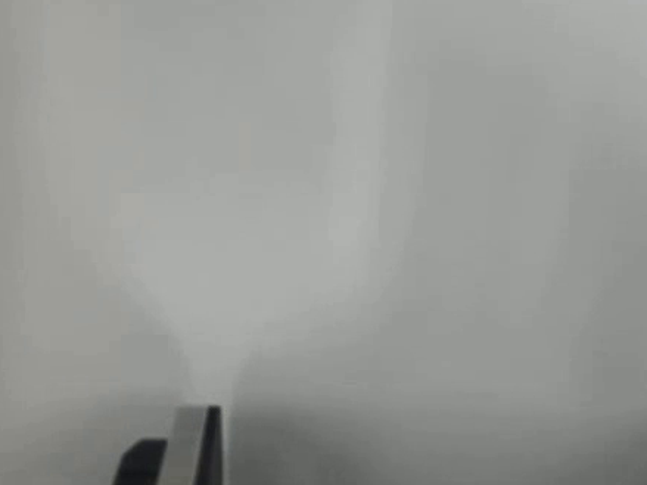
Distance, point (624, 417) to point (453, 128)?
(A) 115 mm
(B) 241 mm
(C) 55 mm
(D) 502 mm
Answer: C
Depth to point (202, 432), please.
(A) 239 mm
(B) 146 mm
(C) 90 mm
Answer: B
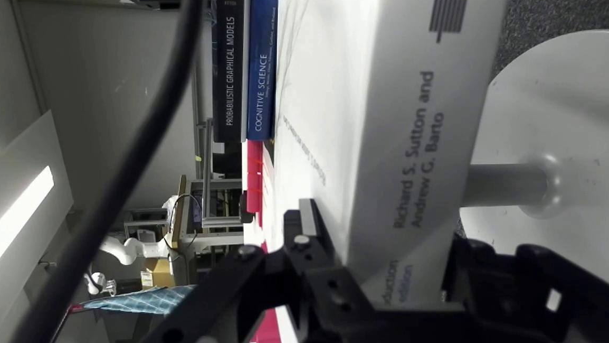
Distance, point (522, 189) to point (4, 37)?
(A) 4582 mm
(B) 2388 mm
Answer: A
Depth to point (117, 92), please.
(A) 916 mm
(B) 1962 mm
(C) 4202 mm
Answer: C
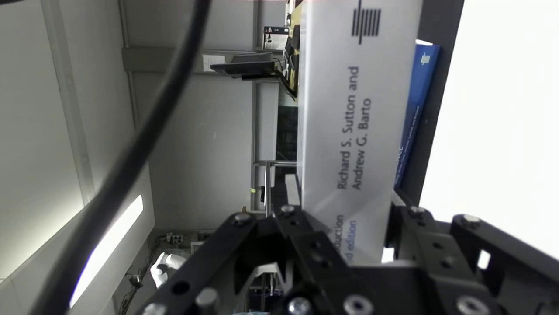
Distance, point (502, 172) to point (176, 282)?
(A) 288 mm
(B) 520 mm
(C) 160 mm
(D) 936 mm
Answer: A
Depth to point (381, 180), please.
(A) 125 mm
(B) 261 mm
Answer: A
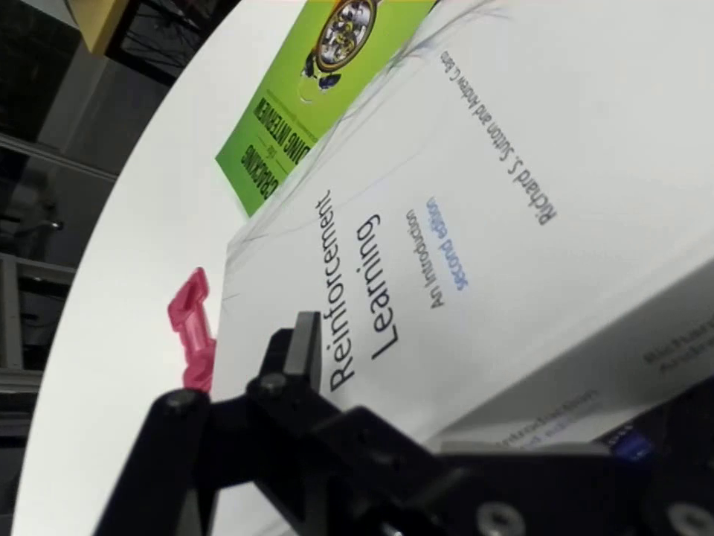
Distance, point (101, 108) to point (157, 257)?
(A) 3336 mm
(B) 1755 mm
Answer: A
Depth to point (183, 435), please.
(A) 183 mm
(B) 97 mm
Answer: B
